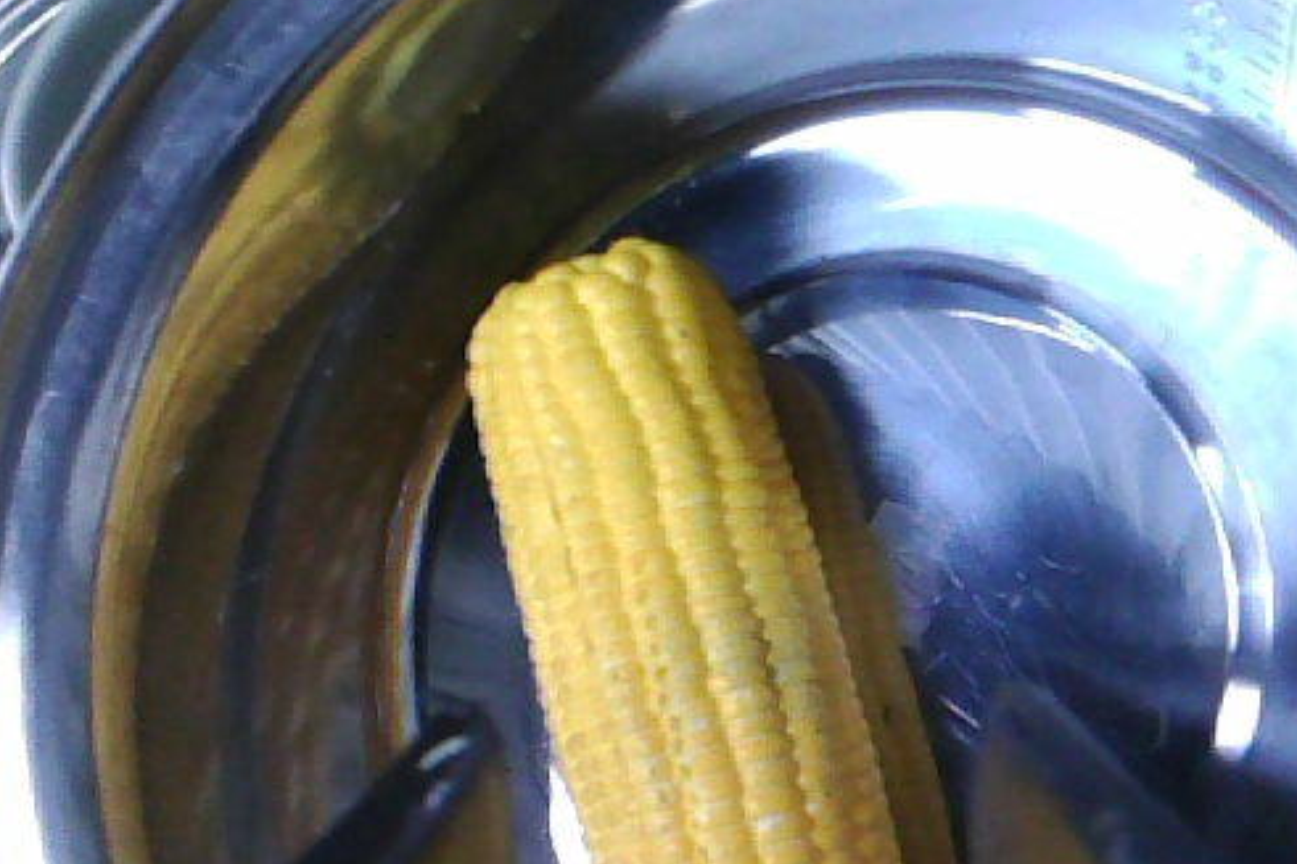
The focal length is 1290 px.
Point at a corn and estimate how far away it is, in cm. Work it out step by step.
Pixel: (659, 545)
Opposite edges: (552, 734), (844, 651)
Apparent span = √((844 − 552)² + (734 − 651)²) = 304 px
True span ≈ 4.5 cm
Distance from the camera = focal length × true span / apparent span = 1290 × 4.5 / 304 = 19.1 cm
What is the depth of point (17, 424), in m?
0.195
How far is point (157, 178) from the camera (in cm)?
20.1
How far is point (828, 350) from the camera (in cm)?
24.4
